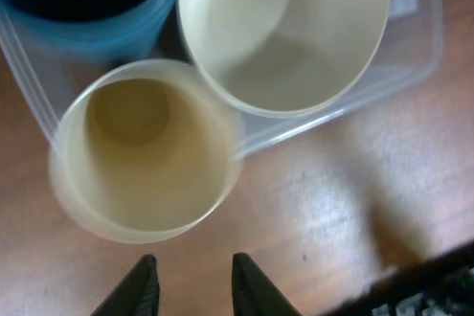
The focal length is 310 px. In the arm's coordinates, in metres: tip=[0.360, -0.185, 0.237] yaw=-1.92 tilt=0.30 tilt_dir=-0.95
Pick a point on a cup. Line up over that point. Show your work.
Cup: at (124, 116)
Spot straight below the gripper: (158, 148)
Gap right in the picture ≈ -0.033 m
Gap up in the picture ≈ 0.030 m
Picture right, in the arm's axes = (cos(yaw), sin(yaw)) = (cos(-1.92), sin(-1.92)) = (-0.342, -0.940)
Picture up, in the arm's axes = (-sin(yaw), cos(yaw)) = (0.940, -0.342)
Move = gap right · picture right + gap up · picture up = -0.033 · (-0.342, -0.940) + 0.030 · (0.940, -0.342) = (0.039, 0.021) m
New position = tip + move = (0.360, -0.185) + (0.039, 0.021) = (0.399, -0.164) m
Distance to move = √(0.039² + 0.021²) = 0.044 m
Lined up before the move (within 0.02 m)? 0.044 ≥ 0.02, so no
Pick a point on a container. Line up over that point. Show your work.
Container: at (54, 78)
Spot straight below the gripper: (158, 148)
Gap right in the picture ≈ -0.099 m
Gap up in the picture ≈ 0.067 m
Picture right, in the arm's axes = (cos(yaw), sin(yaw)) = (cos(-1.92), sin(-1.92)) = (-0.342, -0.940)
Picture up, in the arm's axes = (-sin(yaw), cos(yaw)) = (0.940, -0.342)
Move = gap right · picture right + gap up · picture up = -0.099 · (-0.342, -0.940) + 0.067 · (0.940, -0.342) = (0.097, 0.070) m
New position = tip + move = (0.360, -0.185) + (0.097, 0.070) = (0.457, -0.115) m
Distance to move = √(0.097² + 0.070²) = 0.120 m
Lined up before the move (within 0.02 m)? 0.120 ≥ 0.02, so no
